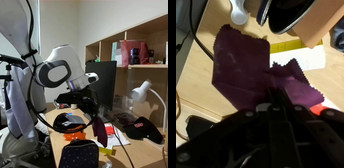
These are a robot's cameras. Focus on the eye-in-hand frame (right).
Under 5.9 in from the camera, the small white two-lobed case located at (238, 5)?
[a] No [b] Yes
[a]
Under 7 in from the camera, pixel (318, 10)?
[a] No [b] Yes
[a]
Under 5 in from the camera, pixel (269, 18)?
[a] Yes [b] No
[b]
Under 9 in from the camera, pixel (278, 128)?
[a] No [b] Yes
[b]
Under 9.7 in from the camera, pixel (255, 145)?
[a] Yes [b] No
[a]
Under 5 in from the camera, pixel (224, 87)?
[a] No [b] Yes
[a]
